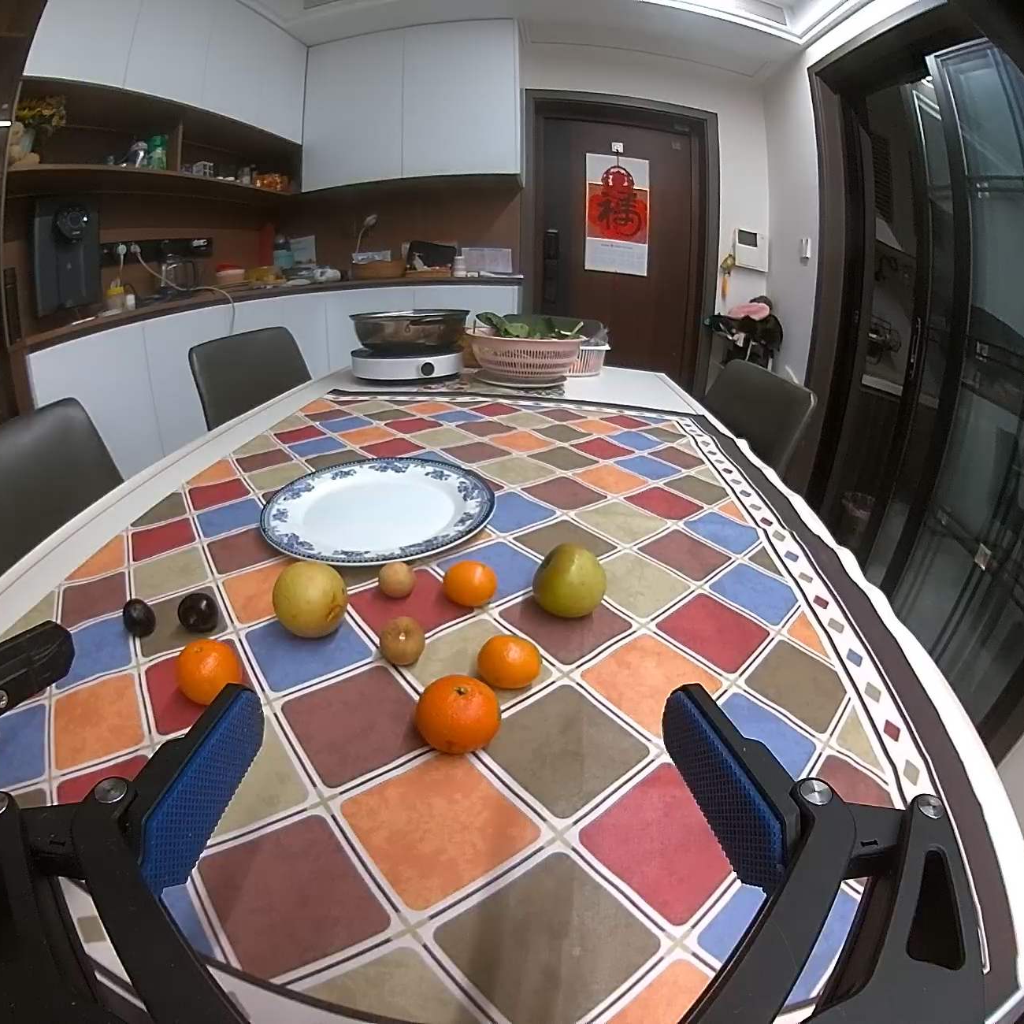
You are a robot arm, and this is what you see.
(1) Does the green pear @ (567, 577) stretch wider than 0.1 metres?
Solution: No
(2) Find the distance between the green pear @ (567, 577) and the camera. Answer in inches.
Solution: Somewhere near 11.8 inches.
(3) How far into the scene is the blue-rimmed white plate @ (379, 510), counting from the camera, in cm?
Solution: I'd say 45.9 centimetres.
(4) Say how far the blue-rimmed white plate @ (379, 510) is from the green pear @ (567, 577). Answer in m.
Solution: Estimated: 0.222 metres.
